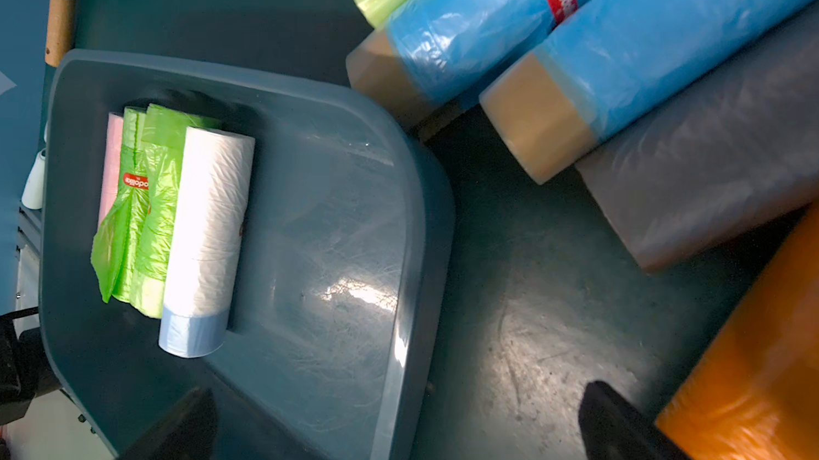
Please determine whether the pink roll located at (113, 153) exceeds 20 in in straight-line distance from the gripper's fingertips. no
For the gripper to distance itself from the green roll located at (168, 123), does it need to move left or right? right
